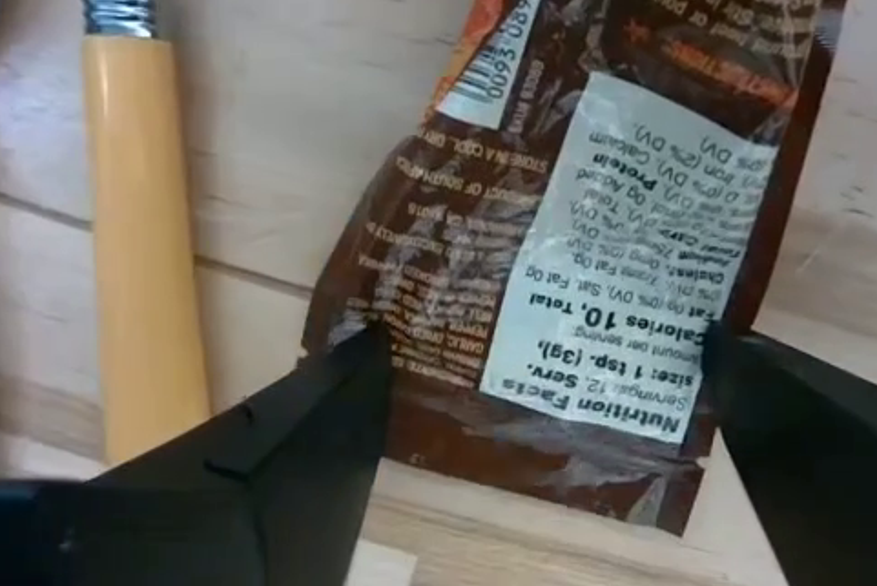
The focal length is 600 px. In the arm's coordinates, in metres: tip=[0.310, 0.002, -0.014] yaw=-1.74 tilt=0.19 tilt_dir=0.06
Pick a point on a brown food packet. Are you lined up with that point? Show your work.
Brown food packet: pixel (619, 241)
Spot straight below the gripper: (563, 359)
Offset right in the image ~ 0.008 m
Offset up in the image ~ 0.023 m
Image right, in the arm's axes = (cos(yaw), sin(yaw)) = (cos(-1.74), sin(-1.74)) = (-0.168, -0.986)
Image up, in the arm's axes = (-sin(yaw), cos(yaw)) = (0.986, -0.168)
Move = offset right * image right + offset up * image up = 0.008 * (-0.168, -0.986) + 0.023 * (0.986, -0.168) = (0.021, -0.012) m
Goal = tip + move = (0.310, 0.002) + (0.021, -0.012) = (0.331, -0.010) m
Distance to move = sqrt(0.021**2 + (-0.012)**2) = 0.024 m
Lined up (within 0.02 m)? 0.024 >= 0.02, so no
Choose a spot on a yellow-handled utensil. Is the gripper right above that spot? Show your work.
Yellow-handled utensil: pixel (146, 241)
Spot straight below the gripper: (563, 359)
Offset right in the image ~ -0.069 m
Offset up in the image ~ 0.022 m
Image right, in the arm's axes = (cos(yaw), sin(yaw)) = (cos(-1.74), sin(-1.74)) = (-0.168, -0.986)
Image up, in the arm's axes = (-sin(yaw), cos(yaw)) = (0.986, -0.168)
Move = offset right * image right + offset up * image up = -0.069 * (-0.168, -0.986) + 0.022 * (0.986, -0.168) = (0.033, 0.064) m
Goal = tip + move = (0.310, 0.002) + (0.033, 0.064) = (0.343, 0.066) m
Distance to move = sqrt(0.033**2 + 0.064**2) = 0.072 m
Lined up (within 0.02 m)? 0.072 >= 0.02, so no
